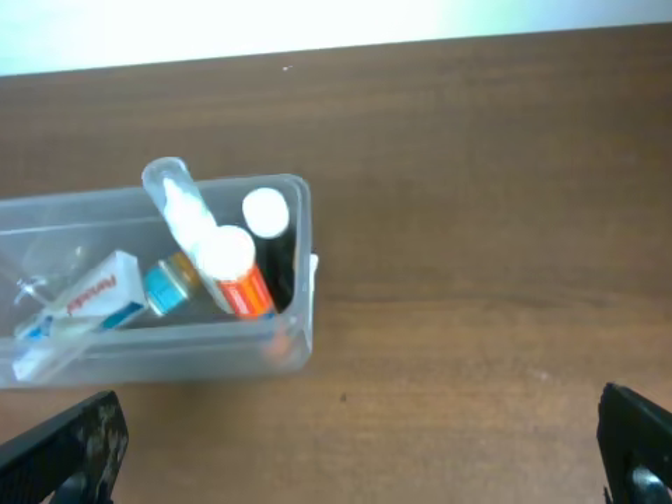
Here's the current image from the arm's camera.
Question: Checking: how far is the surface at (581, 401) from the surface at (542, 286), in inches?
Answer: I get 3.9 inches.

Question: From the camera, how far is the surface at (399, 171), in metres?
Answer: Around 0.488 metres.

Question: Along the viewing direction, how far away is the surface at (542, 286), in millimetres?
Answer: I'd estimate 389 millimetres.

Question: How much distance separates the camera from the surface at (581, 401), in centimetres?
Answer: 33.0 centimetres.

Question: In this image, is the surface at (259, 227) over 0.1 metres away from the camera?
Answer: yes

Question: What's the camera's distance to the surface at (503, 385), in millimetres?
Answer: Looks like 343 millimetres.

